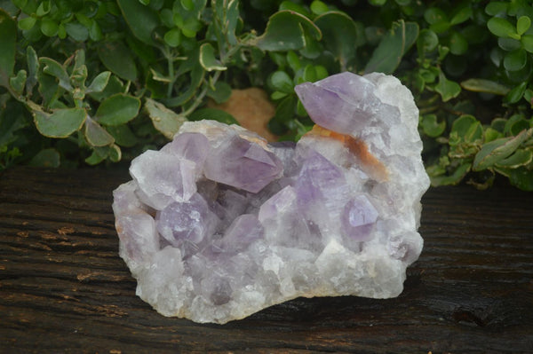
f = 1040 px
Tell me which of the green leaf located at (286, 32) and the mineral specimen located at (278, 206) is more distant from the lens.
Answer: The green leaf.
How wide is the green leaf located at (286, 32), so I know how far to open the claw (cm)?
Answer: 2 cm.
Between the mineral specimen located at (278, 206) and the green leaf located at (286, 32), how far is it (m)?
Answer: 0.13 m.
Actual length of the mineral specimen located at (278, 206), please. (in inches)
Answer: 6 in.
